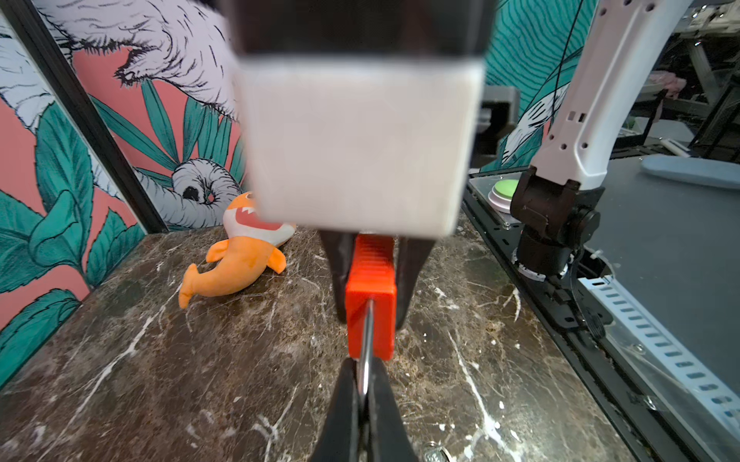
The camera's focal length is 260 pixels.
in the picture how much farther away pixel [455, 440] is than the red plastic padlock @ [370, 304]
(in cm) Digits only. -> 14.9
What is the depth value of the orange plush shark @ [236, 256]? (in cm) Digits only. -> 41.6
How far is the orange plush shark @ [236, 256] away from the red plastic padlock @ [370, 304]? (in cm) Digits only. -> 37.6
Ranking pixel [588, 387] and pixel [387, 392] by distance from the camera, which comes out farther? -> pixel [588, 387]
